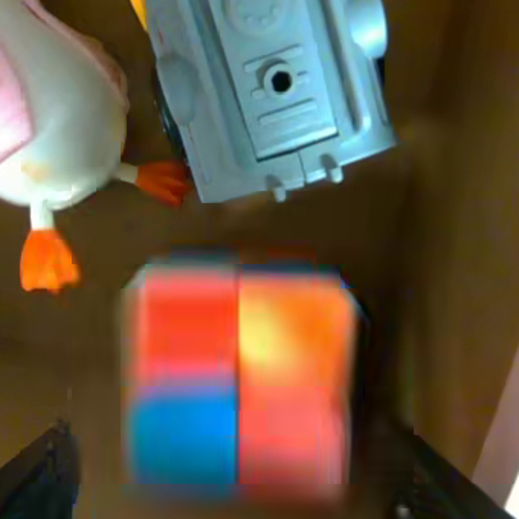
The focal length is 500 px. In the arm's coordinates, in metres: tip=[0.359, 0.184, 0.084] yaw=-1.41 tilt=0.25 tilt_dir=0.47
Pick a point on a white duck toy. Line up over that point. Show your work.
White duck toy: pixel (20, 87)
Going straight down, the gripper lands at: (220, 398)
Gap right in the image ≈ -0.055 m
Gap up in the image ≈ 0.074 m
Image right, in the arm's axes = (cos(yaw), sin(yaw)) = (cos(-1.41), sin(-1.41)) = (0.160, -0.987)
Image up, in the arm's axes = (-sin(yaw), cos(yaw)) = (0.987, 0.160)
Move = gap right * image right + gap up * image up = -0.055 * (0.160, -0.987) + 0.074 * (0.987, 0.160) = (0.064, 0.066) m
New position = tip + move = (0.359, 0.184) + (0.064, 0.066) = (0.423, 0.250) m
Length of the move = sqrt(0.064^2 + 0.066^2) = 0.092 m
Already lined up (within 0.02 m)? 0.092 >= 0.02, so no
